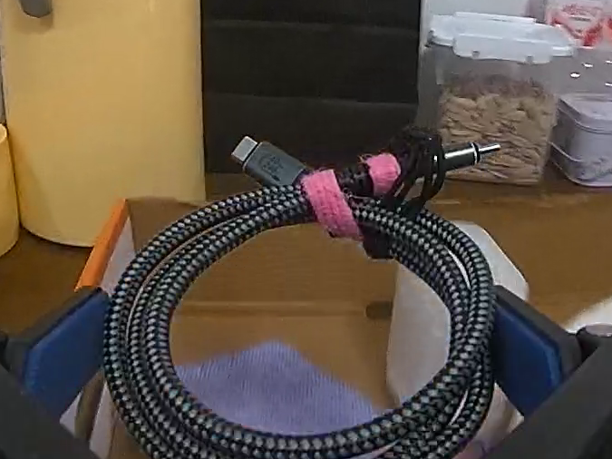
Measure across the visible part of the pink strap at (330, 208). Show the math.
Real size ~ 1.8 cm
Edges: (313, 171), (343, 236)
Size in pixels = sqrt((343 - 313)**2 + (236 - 171)**2) = 72 px
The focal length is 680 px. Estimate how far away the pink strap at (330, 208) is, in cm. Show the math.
Depth = focal length * real size / size in pixels = 680 * 1.8 / 72 = 17.0 cm
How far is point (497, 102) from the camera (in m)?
0.540
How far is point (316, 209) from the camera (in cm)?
16.7
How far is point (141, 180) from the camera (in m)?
0.442
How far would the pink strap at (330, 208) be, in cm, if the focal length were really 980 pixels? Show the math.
Depth = focal length * real size / size in pixels = 980 * 1.8 / 72 = 24.5 cm
